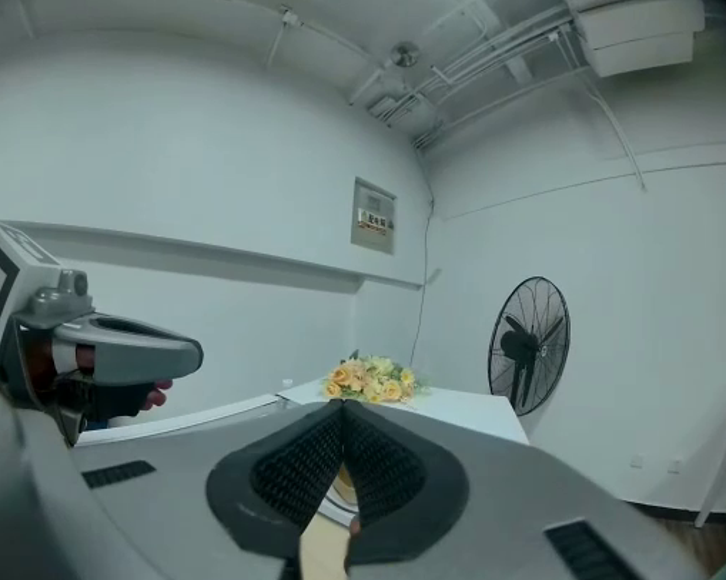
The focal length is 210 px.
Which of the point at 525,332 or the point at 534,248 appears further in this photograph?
the point at 534,248

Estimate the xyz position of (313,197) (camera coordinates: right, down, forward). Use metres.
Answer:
(-0.328, -0.628, 1.356)

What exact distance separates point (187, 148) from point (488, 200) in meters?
2.232

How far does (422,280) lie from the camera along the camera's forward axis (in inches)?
80.37

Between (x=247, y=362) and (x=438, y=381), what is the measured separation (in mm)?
1582

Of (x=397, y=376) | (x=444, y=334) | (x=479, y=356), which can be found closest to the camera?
(x=397, y=376)

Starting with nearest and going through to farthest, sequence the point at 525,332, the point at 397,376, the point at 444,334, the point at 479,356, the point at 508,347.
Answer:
the point at 397,376
the point at 525,332
the point at 508,347
the point at 479,356
the point at 444,334

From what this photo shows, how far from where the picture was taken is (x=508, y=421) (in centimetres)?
33.0

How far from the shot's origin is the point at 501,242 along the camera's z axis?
1584mm

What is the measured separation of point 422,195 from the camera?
6.923 feet

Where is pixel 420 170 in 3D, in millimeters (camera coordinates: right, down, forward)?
(628, -1281, 2124)

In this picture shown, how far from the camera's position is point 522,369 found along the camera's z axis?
3.560ft

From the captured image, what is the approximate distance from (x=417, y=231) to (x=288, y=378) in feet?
5.559

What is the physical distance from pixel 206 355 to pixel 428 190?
2.473 metres

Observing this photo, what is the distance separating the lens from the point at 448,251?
1.956 meters

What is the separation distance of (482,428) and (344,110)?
2206 millimetres

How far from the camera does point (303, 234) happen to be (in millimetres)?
1306

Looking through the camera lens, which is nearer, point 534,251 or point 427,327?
point 534,251

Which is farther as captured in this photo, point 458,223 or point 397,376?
point 458,223

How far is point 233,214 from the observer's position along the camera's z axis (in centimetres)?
104.2

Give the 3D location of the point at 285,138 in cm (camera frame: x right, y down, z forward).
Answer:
(-50.5, -103.8, 123.3)

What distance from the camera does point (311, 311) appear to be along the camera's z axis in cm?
148.7

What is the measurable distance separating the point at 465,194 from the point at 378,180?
33.10 inches
